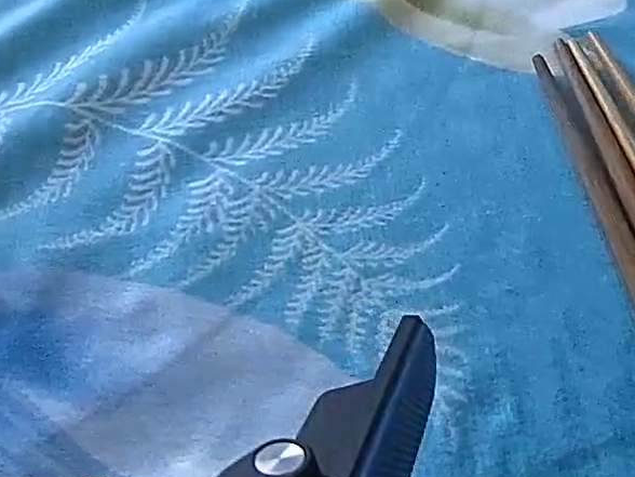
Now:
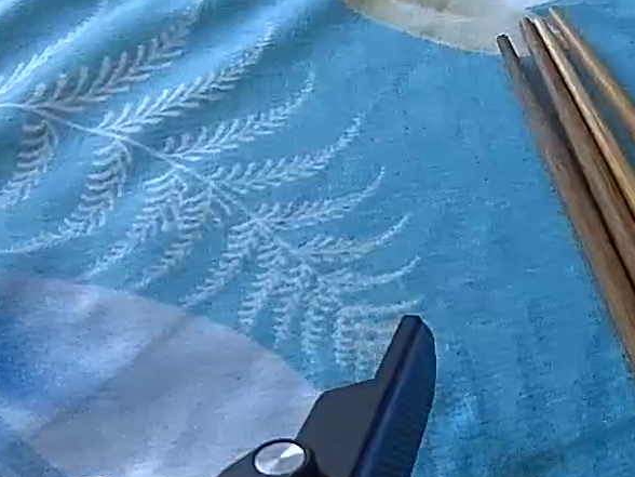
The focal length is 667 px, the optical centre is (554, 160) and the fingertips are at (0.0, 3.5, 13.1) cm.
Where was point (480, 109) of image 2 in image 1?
[516, 125]
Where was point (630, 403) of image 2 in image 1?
out of view
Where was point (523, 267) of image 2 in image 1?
[559, 276]
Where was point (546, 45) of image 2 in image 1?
[580, 67]
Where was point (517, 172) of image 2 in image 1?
[553, 186]
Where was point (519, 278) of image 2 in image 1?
[555, 287]
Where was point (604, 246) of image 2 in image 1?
out of view
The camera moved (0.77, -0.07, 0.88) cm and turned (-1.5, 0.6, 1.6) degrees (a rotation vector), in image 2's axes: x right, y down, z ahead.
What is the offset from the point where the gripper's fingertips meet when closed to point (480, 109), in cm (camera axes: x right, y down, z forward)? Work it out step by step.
In image 1: (516, 125)
Lens distortion: small
With the camera's turn undone = (516, 125) rotated by (1.5, -0.6, -1.6) degrees = (508, 109)
Shift in x = 508 - 480 = 28 px
Pixels from centre = 508 - 554 = -46 px
Depth = (focal length * move right - pixels from centre * move ahead) / shift = (667 * 0.77 - (-46) * 0.88) / 28 = (513.59 - (-40.48)) / 28 = 554.07 / 28 = 19.8 cm
Right of the camera = (x - centre x) * depth / focal length = (480 - 554) * 19.8 / 667 = -2.2 cm
Down from the camera = (y - centre y) * depth / focal length = (109 - 160) * 19.8 / 667 = -1.5 cm
Offset = (right, down, depth) - fingertips = (-2.2, -1.5, 19.8) - (0.0, 3.5, 13.1) = (-2.2, -5.0, 6.7) cm
Is that point where the fingertips would close? no
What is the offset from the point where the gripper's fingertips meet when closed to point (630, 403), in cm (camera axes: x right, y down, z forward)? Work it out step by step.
In image 1: out of view, so can't triangulate
Depth ≈ 13.8 cm
Right of the camera ≈ 1.7 cm
Down from the camera ≈ 5.3 cm
Offset = (right, down, depth) - fingertips = (1.7, 5.3, 13.8) - (0.0, 3.5, 13.1) = (1.7, 1.8, 0.7) cm
Is that point where the fingertips would close? no
